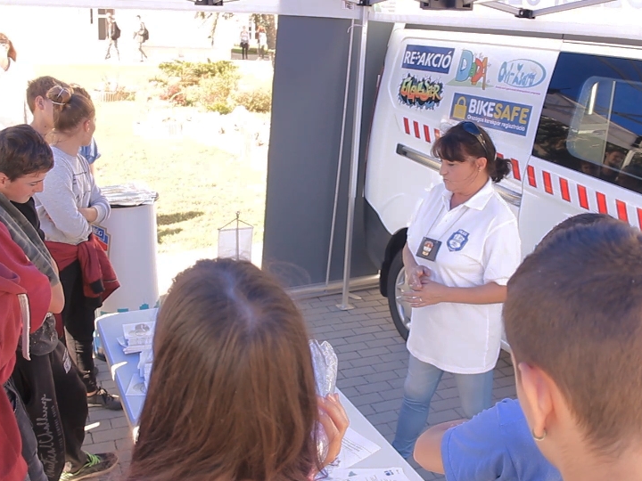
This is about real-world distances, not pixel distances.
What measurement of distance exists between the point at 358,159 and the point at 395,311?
1288mm

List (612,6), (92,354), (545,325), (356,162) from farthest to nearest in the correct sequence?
(356,162) → (92,354) → (612,6) → (545,325)

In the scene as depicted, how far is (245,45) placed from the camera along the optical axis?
18092 millimetres

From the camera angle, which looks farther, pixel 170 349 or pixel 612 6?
pixel 612 6

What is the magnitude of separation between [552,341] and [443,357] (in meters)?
1.94

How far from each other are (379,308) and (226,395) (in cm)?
442

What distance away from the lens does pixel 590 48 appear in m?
3.38

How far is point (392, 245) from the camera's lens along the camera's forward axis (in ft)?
15.3

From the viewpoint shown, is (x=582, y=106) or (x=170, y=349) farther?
(x=582, y=106)

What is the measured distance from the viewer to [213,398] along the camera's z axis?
40.6 inches

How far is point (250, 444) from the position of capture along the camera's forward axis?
1064 millimetres

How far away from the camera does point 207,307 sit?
1057mm

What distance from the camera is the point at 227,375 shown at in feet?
3.36

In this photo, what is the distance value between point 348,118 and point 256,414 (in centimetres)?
432

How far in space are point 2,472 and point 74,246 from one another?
6.04ft

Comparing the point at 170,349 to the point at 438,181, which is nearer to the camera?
the point at 170,349

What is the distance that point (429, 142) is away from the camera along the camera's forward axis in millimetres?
4348

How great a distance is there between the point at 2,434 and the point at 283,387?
1275 mm

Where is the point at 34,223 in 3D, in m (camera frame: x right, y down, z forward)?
(-1.24, -0.08, 2.97)

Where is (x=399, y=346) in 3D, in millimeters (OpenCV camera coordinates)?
(559, 762, 4752)

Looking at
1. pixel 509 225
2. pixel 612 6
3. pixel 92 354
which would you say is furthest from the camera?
pixel 92 354

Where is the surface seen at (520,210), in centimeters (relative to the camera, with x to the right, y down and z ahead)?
(112, -17, 368)

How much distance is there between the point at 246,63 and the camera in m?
17.2
